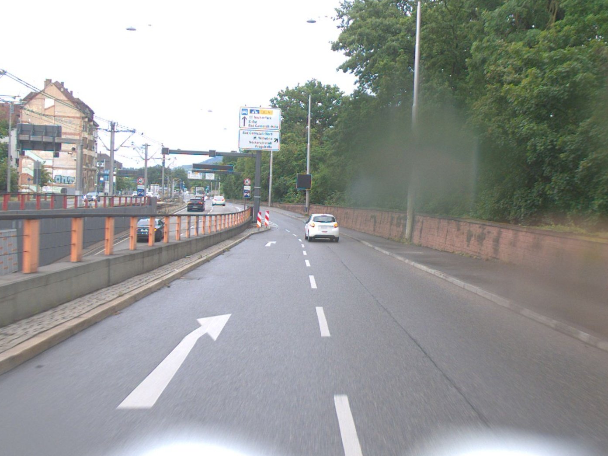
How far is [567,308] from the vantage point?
35.7 feet

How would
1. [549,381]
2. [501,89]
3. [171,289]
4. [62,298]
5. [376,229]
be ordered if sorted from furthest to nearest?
[376,229], [501,89], [171,289], [62,298], [549,381]

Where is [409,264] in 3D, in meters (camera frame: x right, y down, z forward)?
(3.29, 1.09, 21.89)

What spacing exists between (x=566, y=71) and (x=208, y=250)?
13508 mm

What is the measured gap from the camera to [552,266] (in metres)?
17.7

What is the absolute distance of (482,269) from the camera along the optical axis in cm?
1827

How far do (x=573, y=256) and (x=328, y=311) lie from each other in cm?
788

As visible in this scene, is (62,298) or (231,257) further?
(231,257)

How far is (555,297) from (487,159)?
1500 cm

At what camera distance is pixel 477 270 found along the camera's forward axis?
1835 cm

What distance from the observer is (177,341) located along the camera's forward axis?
8351mm

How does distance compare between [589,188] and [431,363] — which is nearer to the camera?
[431,363]

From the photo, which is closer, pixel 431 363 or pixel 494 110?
pixel 431 363

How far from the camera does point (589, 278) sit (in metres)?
15.3

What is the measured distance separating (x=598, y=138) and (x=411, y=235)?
60.4 ft

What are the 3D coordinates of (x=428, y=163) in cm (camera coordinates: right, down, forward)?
(780, -385, 4376)

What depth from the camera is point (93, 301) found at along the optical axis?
1082 cm

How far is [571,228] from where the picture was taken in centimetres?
1804

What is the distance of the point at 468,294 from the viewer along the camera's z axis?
45.7ft

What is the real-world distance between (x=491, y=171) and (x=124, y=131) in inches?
1938

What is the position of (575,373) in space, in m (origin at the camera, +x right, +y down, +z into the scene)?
(2.69, 1.37, 6.87)

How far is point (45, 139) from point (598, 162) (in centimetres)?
6497

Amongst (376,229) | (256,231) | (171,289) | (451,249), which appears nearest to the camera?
(171,289)
